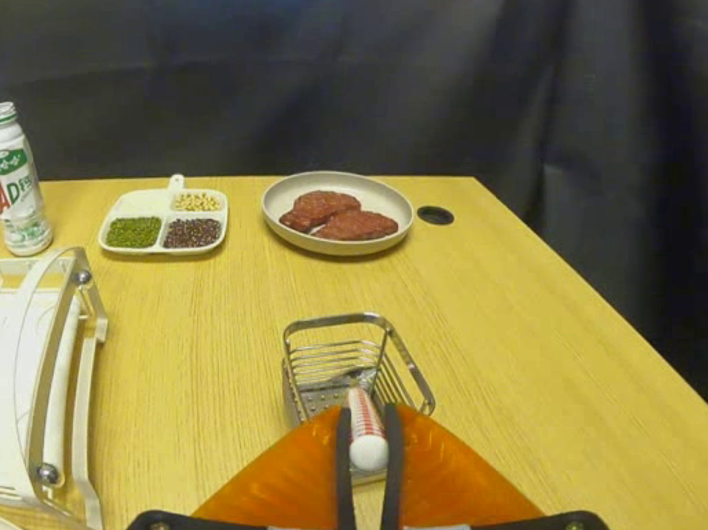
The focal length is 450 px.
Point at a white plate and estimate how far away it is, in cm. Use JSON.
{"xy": [379, 198], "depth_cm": 59.3}
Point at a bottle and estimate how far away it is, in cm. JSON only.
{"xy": [11, 174], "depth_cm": 35.5}
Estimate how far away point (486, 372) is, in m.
0.35
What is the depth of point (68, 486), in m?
0.20
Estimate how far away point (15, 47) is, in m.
0.54
